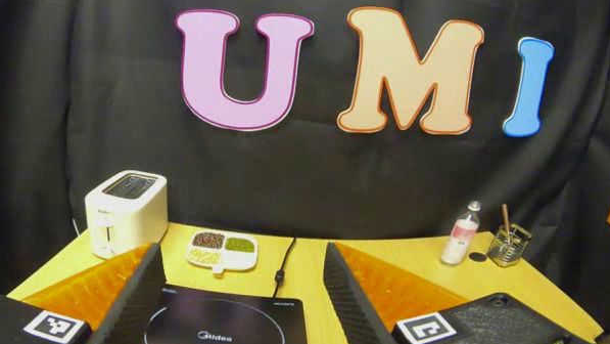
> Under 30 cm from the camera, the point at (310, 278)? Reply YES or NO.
NO
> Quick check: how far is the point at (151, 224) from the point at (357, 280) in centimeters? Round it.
59
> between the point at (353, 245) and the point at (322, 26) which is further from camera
point at (353, 245)
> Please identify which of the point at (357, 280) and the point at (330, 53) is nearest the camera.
point at (357, 280)
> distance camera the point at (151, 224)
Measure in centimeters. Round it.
61
